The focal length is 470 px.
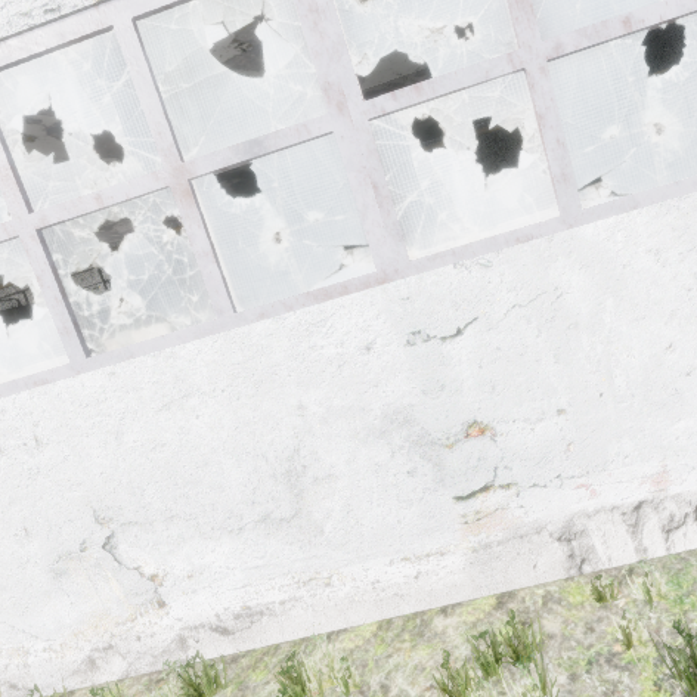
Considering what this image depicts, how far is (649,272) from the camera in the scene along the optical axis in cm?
320

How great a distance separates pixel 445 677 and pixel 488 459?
4.91 feet

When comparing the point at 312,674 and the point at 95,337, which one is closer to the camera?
the point at 312,674

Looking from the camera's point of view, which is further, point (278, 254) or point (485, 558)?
point (278, 254)

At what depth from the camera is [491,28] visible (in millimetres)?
9852

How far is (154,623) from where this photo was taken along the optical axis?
449cm

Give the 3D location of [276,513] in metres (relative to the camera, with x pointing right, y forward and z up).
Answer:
(-0.56, 4.08, -1.33)

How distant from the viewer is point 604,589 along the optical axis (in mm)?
3457

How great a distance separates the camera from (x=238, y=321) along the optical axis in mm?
3791

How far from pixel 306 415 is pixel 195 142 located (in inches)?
429

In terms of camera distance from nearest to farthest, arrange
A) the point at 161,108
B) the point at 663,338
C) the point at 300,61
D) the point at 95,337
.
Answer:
the point at 663,338
the point at 161,108
the point at 300,61
the point at 95,337

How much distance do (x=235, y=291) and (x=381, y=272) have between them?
7.57 meters

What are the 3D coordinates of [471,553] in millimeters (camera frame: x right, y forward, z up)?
(1022, 3905, -1647)

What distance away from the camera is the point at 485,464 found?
3.72 meters

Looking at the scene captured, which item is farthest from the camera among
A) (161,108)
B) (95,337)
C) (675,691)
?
(95,337)

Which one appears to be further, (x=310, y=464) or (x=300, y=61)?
(x=300, y=61)

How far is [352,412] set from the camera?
3.78 metres

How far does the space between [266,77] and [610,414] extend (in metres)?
9.29

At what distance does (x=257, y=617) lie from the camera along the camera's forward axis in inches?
171

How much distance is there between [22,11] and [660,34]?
16703 millimetres

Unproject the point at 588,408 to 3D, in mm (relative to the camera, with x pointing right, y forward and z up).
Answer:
(1843, 3490, -447)

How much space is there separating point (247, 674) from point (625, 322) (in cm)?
409

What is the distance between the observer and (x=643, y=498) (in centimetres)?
359
